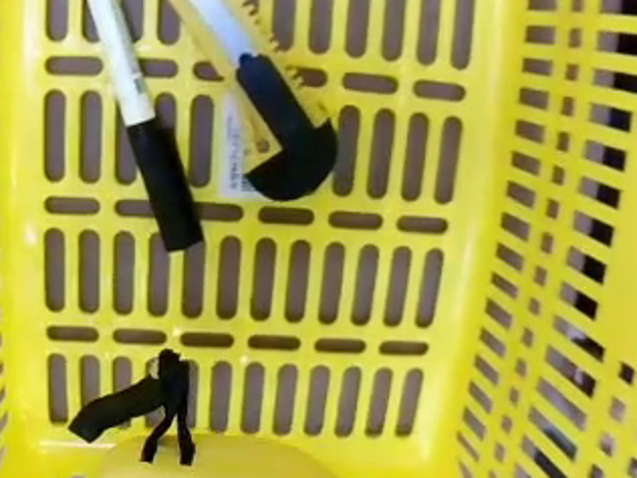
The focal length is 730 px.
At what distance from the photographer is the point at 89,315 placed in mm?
281

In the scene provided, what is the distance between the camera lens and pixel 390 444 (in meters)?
0.319

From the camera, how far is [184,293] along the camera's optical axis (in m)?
0.286

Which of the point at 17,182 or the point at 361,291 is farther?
the point at 361,291

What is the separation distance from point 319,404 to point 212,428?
0.047 meters

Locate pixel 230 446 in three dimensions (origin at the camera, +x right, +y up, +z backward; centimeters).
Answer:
(-1.5, -3.6, -12.4)

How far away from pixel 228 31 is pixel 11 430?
0.181 meters

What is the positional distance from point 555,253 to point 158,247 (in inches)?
5.84

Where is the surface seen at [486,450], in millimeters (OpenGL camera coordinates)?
(70, -84, -282)

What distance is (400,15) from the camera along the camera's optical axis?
0.886 feet

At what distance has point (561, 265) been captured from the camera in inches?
9.52

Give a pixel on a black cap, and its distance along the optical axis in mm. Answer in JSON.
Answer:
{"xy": [164, 182], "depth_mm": 257}

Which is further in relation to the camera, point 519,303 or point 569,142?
point 519,303

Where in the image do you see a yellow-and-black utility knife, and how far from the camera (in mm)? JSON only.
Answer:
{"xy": [212, 27], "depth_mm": 250}

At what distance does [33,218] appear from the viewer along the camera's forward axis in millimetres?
267

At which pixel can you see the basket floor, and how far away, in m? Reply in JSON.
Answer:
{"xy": [236, 301], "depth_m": 0.291}

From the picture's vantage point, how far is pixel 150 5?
0.830 ft

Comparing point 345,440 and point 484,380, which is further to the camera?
point 345,440

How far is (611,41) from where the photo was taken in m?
0.221

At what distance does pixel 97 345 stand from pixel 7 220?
0.064 m
